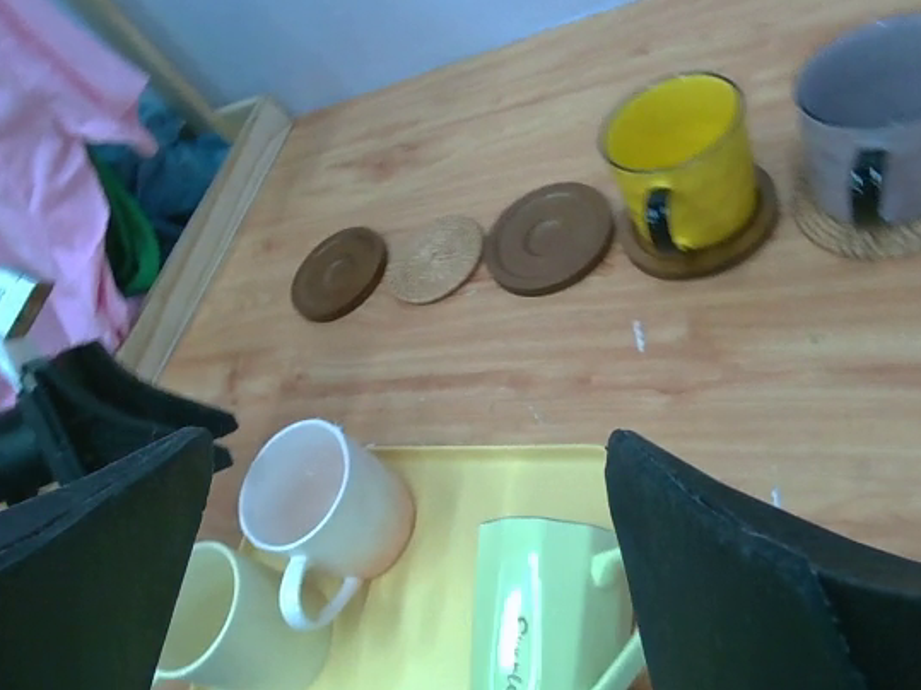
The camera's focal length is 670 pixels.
- In this image, how far are the gripper's fingertips from the white cup at pixel (228, 646)? Don't use digits.
- two hundred ninety-four millimetres
